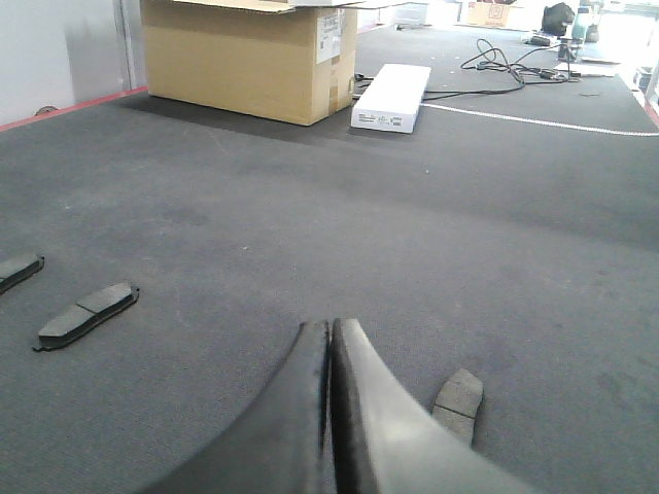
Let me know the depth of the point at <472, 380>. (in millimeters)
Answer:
441 mm
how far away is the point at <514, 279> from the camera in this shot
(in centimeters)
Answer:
61.5 cm
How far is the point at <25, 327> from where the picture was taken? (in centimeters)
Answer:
49.6 cm
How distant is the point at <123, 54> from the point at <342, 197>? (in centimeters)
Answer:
85.5 cm
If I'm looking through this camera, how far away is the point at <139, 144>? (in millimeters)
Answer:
967 mm
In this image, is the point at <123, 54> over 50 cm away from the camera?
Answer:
Yes
